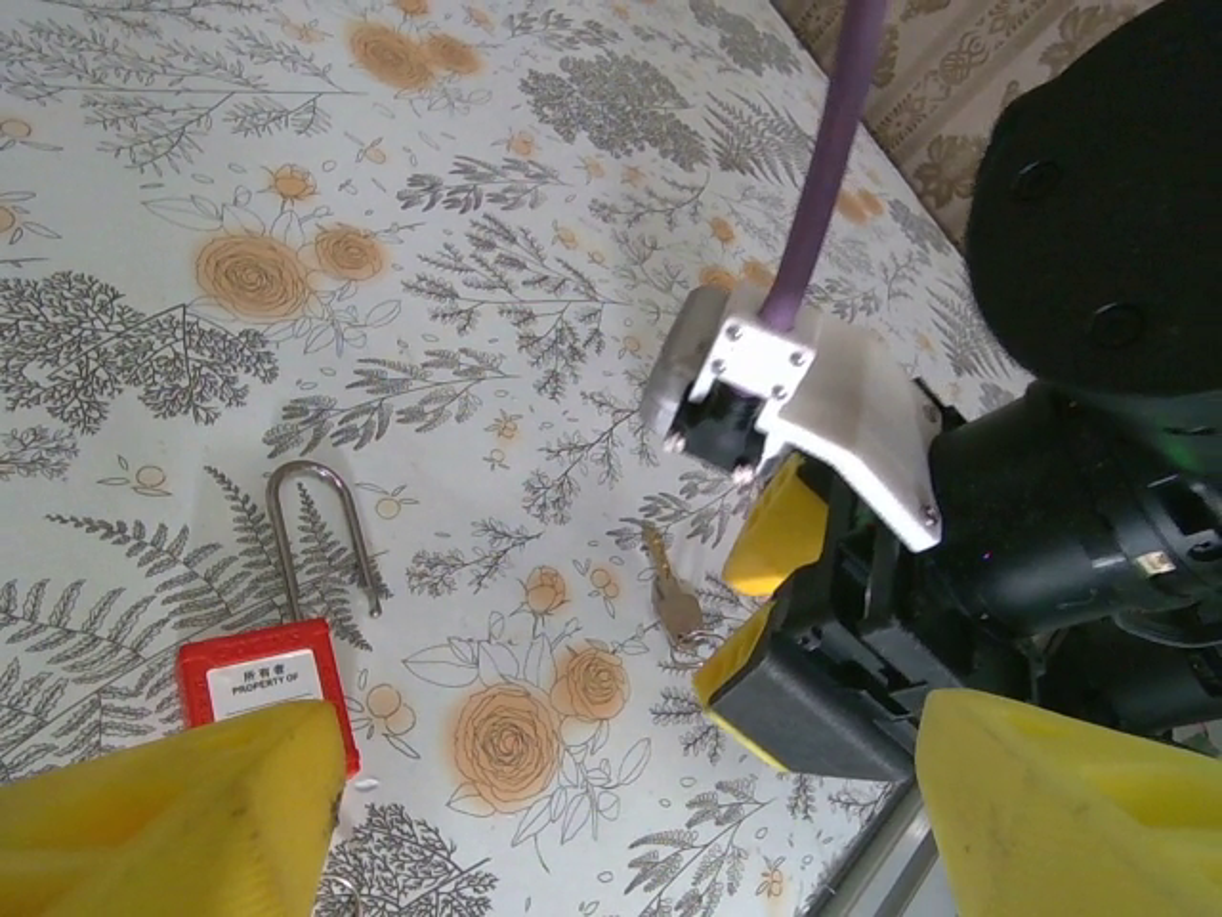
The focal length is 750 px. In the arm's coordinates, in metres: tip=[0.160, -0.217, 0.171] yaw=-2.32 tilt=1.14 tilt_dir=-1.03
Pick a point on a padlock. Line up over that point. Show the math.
Padlock: pixel (231, 677)
Spot straight below the gripper: (334, 864)
Gap right in the image ~ -0.040 m
Gap up in the image ~ 0.040 m
Image right, in the arm's axes = (cos(yaw), sin(yaw)) = (cos(-2.32), sin(-2.32)) = (-0.681, -0.732)
Image up, in the arm's axes = (-sin(yaw), cos(yaw)) = (0.732, -0.681)
Move = gap right * image right + gap up * image up = -0.040 * (-0.681, -0.732) + 0.040 * (0.732, -0.681) = (0.057, 0.002) m
New position = tip + move = (0.160, -0.217) + (0.057, 0.002) = (0.217, -0.215) m
Distance to move = sqrt(0.057**2 + 0.002**2) = 0.057 m
Lined up already (within 0.02 m)? 0.057 >= 0.02, so no
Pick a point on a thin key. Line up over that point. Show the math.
Thin key: pixel (676, 606)
Spot straight below the gripper: (334, 864)
Gap right in the image ~ 0.119 m
Gap up in the image ~ 0.103 m
Image right, in the arm's axes = (cos(yaw), sin(yaw)) = (cos(-2.32), sin(-2.32)) = (-0.681, -0.732)
Image up, in the arm's axes = (-sin(yaw), cos(yaw)) = (0.732, -0.681)
Move = gap right * image right + gap up * image up = 0.119 * (-0.681, -0.732) + 0.103 * (0.732, -0.681) = (-0.006, -0.157) m
New position = tip + move = (0.160, -0.217) + (-0.006, -0.157) = (0.154, -0.374) m
Distance to move = sqrt((-0.006)**2 + (-0.157)**2) = 0.157 m
Lined up already (within 0.02 m)? 0.157 >= 0.02, so no
